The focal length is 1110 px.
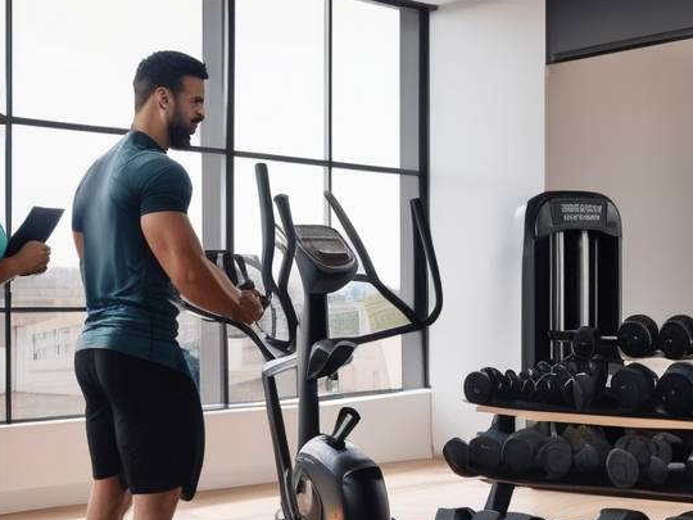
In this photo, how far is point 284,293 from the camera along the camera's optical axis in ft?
12.1

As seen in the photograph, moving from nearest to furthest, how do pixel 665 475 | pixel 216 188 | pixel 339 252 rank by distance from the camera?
1. pixel 665 475
2. pixel 339 252
3. pixel 216 188

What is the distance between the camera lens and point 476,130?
6.65 metres

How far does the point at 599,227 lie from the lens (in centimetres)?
577

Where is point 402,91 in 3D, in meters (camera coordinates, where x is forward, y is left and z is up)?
(7.03, -0.36, 1.05)

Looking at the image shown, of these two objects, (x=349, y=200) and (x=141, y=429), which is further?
(x=349, y=200)

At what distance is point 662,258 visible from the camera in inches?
251

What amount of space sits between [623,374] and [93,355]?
4.93 feet

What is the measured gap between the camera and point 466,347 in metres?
6.63

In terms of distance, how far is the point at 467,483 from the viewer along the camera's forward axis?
5808 mm

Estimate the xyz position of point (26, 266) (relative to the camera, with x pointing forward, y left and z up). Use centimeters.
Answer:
(234, 65, -2)

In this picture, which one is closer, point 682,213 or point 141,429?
point 141,429

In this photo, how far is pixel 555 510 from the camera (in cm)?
498

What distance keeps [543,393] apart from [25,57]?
3.19 metres

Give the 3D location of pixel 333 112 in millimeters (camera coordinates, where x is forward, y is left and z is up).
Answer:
(6588, 72, 862)

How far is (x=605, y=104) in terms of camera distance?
6323mm

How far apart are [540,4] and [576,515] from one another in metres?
2.97

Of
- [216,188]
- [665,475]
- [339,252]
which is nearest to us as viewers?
[665,475]

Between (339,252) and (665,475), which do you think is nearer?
(665,475)

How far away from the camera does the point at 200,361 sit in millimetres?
5929

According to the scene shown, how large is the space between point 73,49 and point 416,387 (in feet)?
9.35

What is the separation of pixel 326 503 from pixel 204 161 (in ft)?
9.80

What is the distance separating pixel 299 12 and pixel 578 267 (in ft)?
7.19
